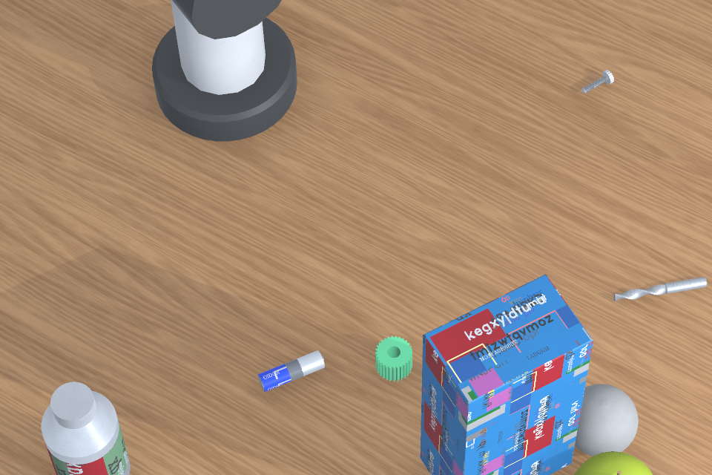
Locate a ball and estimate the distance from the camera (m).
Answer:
(606, 420), 1.342 m

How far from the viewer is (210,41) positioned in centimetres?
146.9

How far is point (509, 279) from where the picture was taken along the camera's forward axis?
4.813ft

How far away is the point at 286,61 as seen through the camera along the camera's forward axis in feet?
5.065

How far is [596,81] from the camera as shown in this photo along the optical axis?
156.0cm

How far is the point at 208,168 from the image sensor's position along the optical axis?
1530mm

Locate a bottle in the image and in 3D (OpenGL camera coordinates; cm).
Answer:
(84,433), at (-18.9, -13.6, -130.0)

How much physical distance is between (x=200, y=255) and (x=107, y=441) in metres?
0.221

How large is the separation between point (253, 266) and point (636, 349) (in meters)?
0.306

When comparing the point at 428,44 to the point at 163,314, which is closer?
the point at 163,314

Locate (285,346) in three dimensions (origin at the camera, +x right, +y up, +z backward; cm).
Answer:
(-5.5, -8.4, -143.9)

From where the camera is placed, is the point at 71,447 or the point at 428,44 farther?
the point at 428,44

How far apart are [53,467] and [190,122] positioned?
1.058ft

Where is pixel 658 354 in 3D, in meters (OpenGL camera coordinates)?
(0.232, -0.089, -1.429)

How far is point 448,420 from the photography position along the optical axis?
1.265 meters

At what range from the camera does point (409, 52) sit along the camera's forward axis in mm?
1591

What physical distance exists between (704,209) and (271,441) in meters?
0.398

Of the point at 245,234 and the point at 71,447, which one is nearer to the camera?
the point at 71,447

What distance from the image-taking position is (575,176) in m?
1.519
